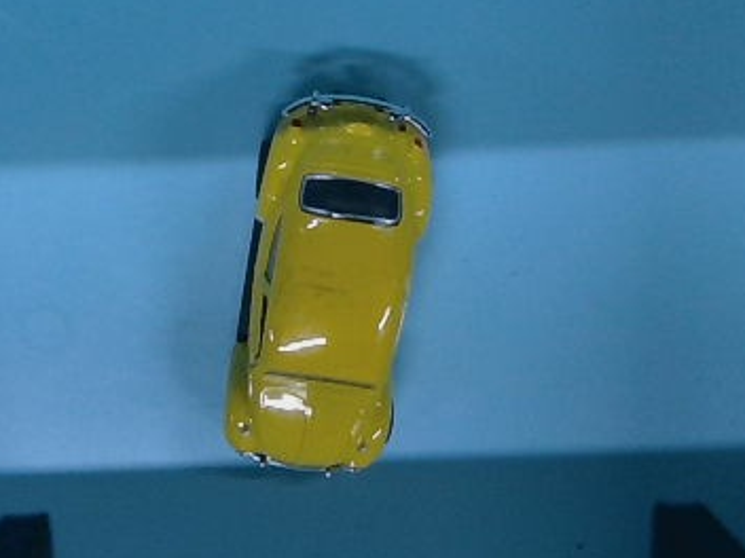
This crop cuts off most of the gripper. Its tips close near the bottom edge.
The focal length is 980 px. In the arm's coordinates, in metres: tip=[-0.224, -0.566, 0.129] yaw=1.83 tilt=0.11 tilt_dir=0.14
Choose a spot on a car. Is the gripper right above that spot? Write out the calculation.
Car: pixel (346, 168)
Spot straight below the gripper: (326, 333)
Gap right in the image: about 0.005 m
Gap up in the image: about 0.043 m
Image right, in the arm's axes = (cos(yaw), sin(yaw)) = (cos(1.83), sin(1.83)) = (-0.256, 0.967)
Image up, in the arm's axes = (-sin(yaw), cos(yaw)) = (-0.967, -0.256)
Move = gap right * image right + gap up * image up = 0.005 * (-0.256, 0.967) + 0.043 * (-0.967, -0.256) = (-0.043, -0.006) m
Target = tip + move = (-0.224, -0.566) + (-0.043, -0.006) = (-0.267, -0.572) m
Length of the move = sqrt((-0.043)^2 + (-0.006)^2) = 0.043 m
Lined up (within 0.02 m)? 0.043 >= 0.02, so no
